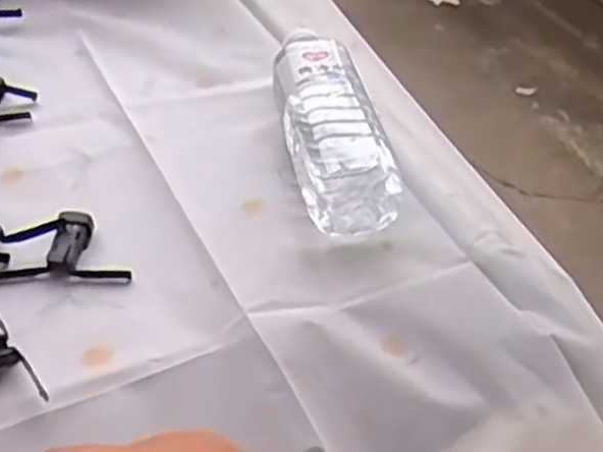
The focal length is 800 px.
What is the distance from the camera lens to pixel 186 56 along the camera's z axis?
665 millimetres

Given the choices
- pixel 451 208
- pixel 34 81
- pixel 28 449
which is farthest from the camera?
pixel 34 81

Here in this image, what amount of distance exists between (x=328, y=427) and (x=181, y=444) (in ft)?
0.597

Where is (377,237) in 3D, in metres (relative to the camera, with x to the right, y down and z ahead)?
(0.050, 0.008, 0.527)

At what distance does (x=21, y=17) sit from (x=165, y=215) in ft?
0.944

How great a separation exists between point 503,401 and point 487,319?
60 mm

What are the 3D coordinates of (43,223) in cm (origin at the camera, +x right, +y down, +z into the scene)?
(-15.9, -0.2, 49.0)

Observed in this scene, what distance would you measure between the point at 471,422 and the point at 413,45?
167.1 cm

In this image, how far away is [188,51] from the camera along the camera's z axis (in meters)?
0.674

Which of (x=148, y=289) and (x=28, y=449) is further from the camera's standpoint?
(x=148, y=289)

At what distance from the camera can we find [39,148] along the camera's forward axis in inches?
22.20

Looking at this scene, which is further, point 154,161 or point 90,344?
point 154,161

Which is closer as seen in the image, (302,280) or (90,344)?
(90,344)

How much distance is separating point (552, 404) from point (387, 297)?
113 millimetres

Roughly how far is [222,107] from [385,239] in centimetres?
17.2

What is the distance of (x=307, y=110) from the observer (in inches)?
21.86

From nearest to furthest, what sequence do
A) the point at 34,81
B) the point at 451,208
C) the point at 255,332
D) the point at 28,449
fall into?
the point at 28,449
the point at 255,332
the point at 451,208
the point at 34,81

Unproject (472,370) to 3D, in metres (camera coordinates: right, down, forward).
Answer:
(0.095, 0.080, 0.442)

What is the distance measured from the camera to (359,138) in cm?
52.1

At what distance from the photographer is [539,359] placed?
44.7 cm

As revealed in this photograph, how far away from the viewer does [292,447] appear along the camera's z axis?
15.46 inches

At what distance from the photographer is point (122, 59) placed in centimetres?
65.7

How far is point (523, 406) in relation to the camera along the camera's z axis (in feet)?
1.399
